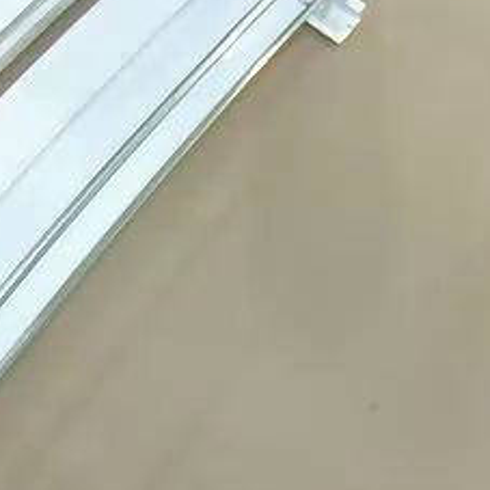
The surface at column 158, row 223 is 0.000 metres above the table.
